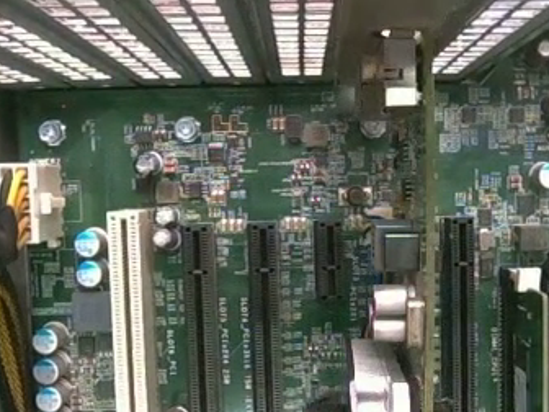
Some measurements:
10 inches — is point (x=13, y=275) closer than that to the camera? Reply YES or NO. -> YES.
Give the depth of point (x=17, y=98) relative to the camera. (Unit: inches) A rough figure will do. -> 8 inches.
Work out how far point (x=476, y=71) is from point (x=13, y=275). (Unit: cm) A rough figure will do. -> 15 centimetres.
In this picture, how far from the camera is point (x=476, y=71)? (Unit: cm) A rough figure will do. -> 19 centimetres.
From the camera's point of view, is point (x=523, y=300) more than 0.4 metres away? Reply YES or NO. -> NO.
